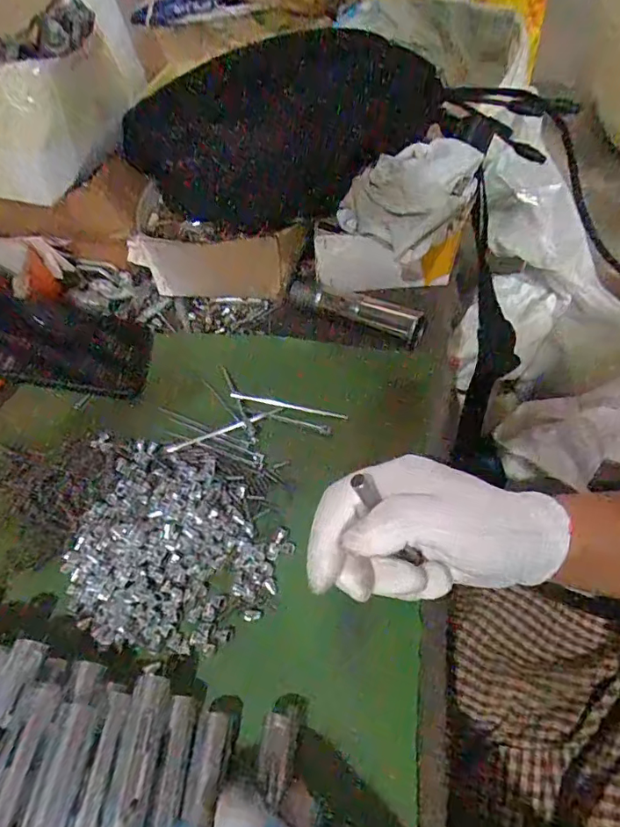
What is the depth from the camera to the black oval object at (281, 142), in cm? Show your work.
Edges: (134, 168), (435, 69)
Physical size parallel to the image plane: about 25.6 cm
Apparent size = sqrt((435 - 134)^2 + (168 - 69)^2) = 317 px
Focal length: about 500 px
Distance from the camera = focal length * physical size / apparent size = 500 * 25.6 / 317 = 40.4 cm
